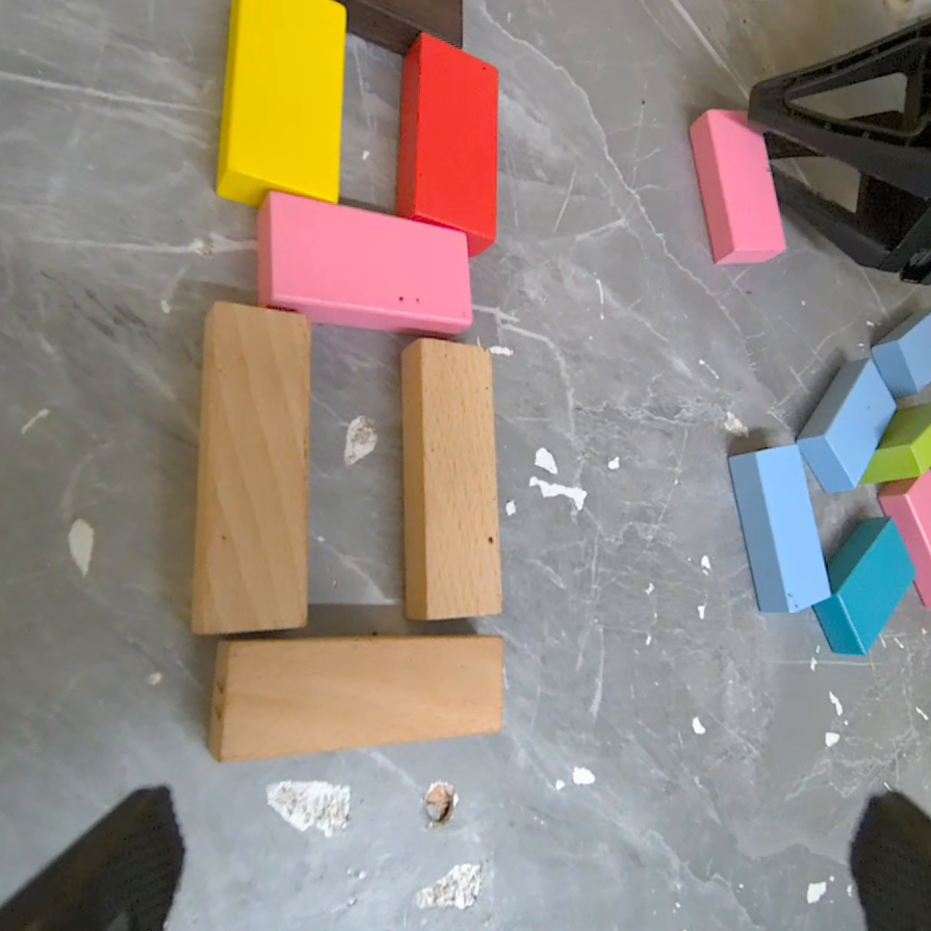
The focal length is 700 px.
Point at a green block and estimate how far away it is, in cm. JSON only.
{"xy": [926, 425], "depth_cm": 32.2}
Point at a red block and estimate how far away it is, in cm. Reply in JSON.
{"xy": [447, 179], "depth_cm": 21.5}
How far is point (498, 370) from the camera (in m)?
0.23
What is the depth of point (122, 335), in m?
0.17
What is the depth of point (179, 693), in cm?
16.4
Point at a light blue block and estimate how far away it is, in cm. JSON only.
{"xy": [773, 495], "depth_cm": 27.6}
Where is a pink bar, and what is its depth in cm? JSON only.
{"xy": [364, 269], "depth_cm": 19.3}
